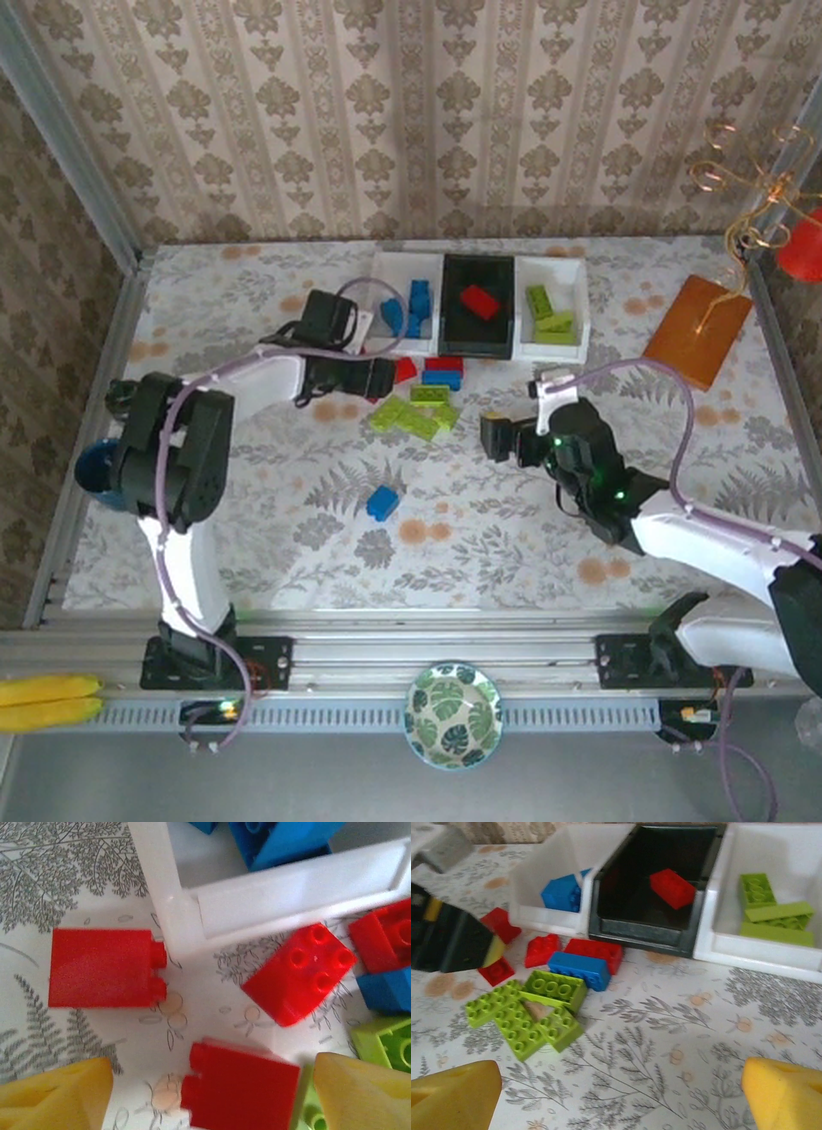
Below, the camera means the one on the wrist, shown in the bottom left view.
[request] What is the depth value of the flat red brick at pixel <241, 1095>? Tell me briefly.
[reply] The flat red brick at pixel <241, 1095> sits about 9.7 cm away.
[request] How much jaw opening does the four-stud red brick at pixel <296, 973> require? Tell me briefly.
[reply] Something like 3.2 cm.
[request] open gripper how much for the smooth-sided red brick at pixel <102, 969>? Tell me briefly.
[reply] Maybe 3.0 cm.
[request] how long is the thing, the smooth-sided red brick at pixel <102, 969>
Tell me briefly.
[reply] Probably 4.9 cm.
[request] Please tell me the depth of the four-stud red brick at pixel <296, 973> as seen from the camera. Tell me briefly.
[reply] It's 11.7 cm away.
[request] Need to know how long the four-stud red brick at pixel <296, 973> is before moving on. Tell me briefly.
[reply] Around 5.0 cm long.
